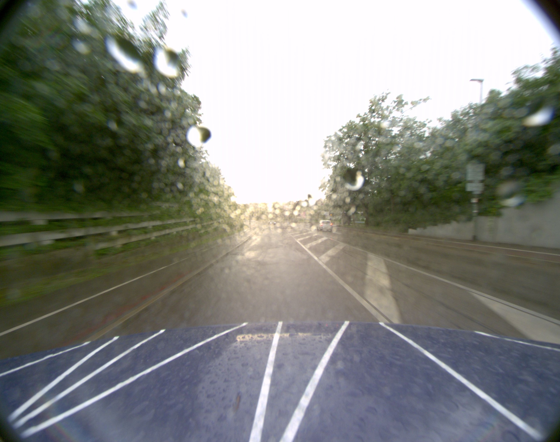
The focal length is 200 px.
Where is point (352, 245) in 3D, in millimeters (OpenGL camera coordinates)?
(4546, -1413, -12569)

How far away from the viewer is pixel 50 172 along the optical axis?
262 inches

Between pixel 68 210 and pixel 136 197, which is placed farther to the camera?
pixel 136 197

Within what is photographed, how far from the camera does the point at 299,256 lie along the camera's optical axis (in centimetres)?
924

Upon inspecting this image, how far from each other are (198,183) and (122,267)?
13936 millimetres

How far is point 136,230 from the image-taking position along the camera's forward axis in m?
9.89

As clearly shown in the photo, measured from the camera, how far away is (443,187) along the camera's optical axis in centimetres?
1161

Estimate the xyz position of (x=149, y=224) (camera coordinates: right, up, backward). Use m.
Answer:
(-7.00, -0.06, -10.47)

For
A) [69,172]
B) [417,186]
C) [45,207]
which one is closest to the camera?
[45,207]

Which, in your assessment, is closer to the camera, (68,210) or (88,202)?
(68,210)

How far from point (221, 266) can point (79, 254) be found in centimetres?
456

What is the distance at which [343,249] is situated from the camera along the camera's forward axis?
35.3ft

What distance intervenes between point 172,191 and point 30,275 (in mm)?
10696

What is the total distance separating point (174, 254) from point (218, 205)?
52.7 feet

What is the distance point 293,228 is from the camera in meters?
36.3

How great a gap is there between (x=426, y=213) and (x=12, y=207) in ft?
66.2

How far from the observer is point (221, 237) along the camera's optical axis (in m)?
19.7

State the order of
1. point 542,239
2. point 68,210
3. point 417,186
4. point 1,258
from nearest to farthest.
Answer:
point 1,258 → point 68,210 → point 542,239 → point 417,186

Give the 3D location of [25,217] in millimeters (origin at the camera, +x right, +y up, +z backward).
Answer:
(-6743, 159, -5189)

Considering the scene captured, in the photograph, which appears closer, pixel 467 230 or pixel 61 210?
pixel 61 210

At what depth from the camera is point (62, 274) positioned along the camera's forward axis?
588 centimetres

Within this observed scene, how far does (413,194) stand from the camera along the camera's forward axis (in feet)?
47.8

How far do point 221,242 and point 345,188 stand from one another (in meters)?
19.5
